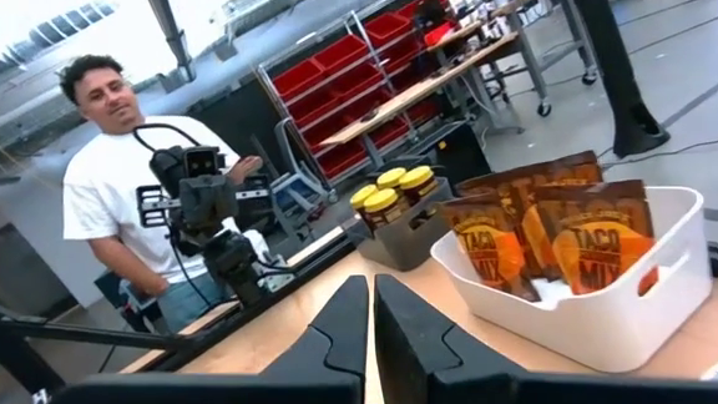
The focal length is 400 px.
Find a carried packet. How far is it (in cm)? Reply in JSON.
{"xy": [479, 220], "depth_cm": 38.2}
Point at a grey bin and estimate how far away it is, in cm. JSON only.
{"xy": [398, 245], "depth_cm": 57.5}
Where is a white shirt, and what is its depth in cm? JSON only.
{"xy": [107, 172], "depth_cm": 111.2}
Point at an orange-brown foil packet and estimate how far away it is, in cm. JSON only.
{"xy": [575, 168], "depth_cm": 34.2}
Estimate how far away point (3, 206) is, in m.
4.64
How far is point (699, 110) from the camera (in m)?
2.22
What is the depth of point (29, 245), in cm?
472.7
